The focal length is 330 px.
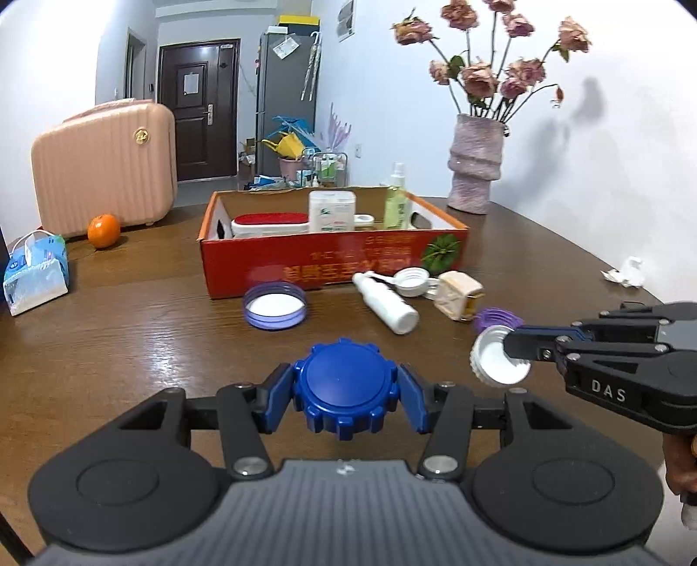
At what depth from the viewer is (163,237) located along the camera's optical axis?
1.584ft

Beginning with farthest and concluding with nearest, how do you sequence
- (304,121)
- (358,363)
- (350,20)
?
(304,121), (350,20), (358,363)

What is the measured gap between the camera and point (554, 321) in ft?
1.133

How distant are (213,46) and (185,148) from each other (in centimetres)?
155.2

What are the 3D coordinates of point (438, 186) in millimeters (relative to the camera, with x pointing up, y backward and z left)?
(417, -1220, -365)

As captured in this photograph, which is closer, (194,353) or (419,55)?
(194,353)

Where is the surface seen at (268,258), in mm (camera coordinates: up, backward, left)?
(34, -330, 81)

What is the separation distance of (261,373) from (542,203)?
2.672 feet

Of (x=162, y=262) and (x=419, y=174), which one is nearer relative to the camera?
(x=162, y=262)

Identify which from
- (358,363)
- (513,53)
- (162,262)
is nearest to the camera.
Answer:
(358,363)

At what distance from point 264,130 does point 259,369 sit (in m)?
2.980

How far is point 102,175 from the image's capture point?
43.2 centimetres

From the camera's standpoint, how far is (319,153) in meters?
2.027

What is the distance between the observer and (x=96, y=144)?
0.400 metres

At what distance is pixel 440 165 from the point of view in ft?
3.885

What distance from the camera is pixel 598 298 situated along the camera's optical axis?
0.408 metres

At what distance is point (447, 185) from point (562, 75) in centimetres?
64.7

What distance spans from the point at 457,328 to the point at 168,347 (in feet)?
0.941

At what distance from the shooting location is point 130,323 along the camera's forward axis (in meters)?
0.286

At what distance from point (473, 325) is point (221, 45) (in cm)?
488.2

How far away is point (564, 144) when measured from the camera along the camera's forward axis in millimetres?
615

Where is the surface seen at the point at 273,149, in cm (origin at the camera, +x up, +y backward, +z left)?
(124.2, -263.4, 64.5)

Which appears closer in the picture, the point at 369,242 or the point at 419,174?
the point at 369,242
